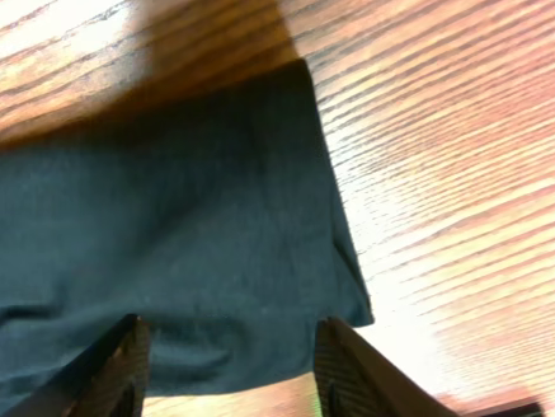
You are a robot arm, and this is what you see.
The left/right displacement of the black fabric at (x=167, y=220) relative to the tool tip is 25mm to the left.
